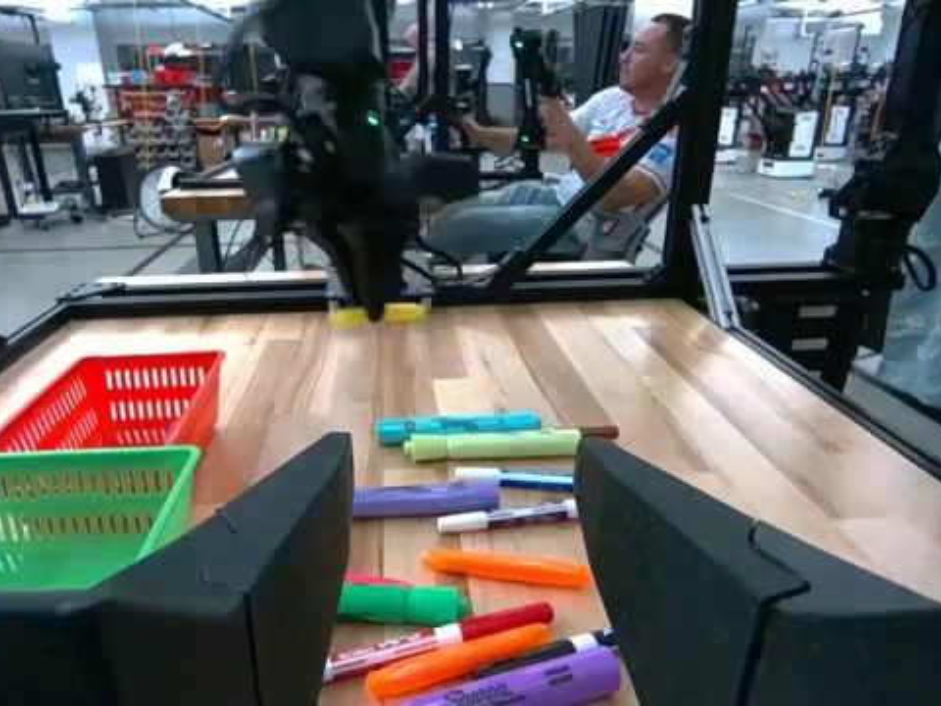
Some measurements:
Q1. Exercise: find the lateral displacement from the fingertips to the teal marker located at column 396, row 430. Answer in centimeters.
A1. 2.8 cm left.

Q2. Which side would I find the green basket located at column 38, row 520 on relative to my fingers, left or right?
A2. Left, as far as I can tell.

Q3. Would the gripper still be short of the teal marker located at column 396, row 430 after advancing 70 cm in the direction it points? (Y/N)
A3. N

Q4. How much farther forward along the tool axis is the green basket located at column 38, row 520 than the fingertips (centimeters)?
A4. The green basket located at column 38, row 520: 20.7 cm.

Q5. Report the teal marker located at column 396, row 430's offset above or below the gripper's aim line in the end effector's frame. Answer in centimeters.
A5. Move the gripper 15.3 cm down.

